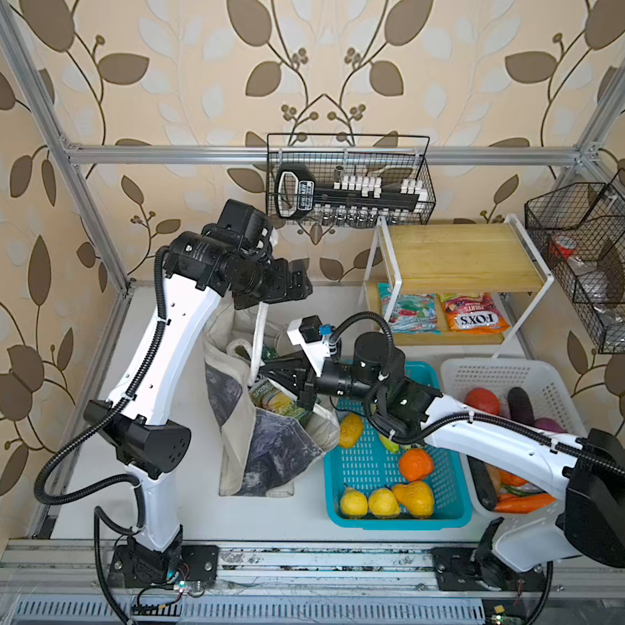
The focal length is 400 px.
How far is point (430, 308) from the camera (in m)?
0.925
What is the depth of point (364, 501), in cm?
79.7
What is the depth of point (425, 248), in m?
0.836
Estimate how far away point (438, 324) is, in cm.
91.2
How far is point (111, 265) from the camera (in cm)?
119.4
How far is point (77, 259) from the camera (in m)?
1.039
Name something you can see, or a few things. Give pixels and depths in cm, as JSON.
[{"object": "yellow pear", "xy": [418, 497], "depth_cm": 78.1}, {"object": "white wire shelf rack", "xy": [431, 279], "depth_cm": 77.6}, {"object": "black tool set in basket", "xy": [352, 201], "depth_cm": 85.2}, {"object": "orange fruit", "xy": [416, 465], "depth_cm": 82.1}, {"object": "red Fox's candy bag", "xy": [465, 312], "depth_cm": 91.4}, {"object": "red tomato", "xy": [482, 396], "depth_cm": 93.6}]
